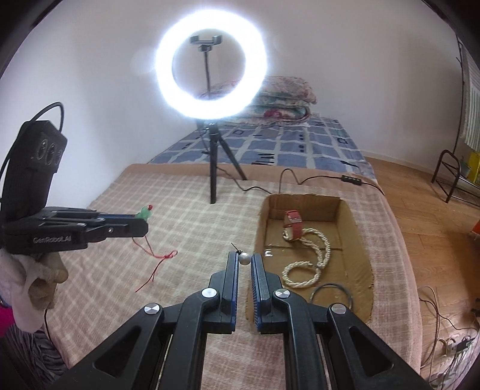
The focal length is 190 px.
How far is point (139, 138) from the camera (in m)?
0.74
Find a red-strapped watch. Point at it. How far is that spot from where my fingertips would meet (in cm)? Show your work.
Where the fingertips would meet: at (242, 259), depth ~ 12.9 cm
Red-strapped watch: at (292, 221), depth ~ 31.1 cm
Ahead = object depth - fingertip depth = 31.1 - 12.9 = 18.2 cm
Right of the fingertips ~ 8.7 cm
Down from the fingertips ~ -1.4 cm
Total distance = sqrt(ahead**2 + right**2 + down**2) = sqrt(18.2**2 + 8.7**2 + (-1.4)**2) = 20.2 cm
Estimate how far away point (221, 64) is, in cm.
123.9
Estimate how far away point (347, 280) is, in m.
0.26
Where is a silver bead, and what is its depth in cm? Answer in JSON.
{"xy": [244, 257], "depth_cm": 12.6}
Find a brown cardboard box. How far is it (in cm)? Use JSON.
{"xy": [329, 214], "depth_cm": 37.0}
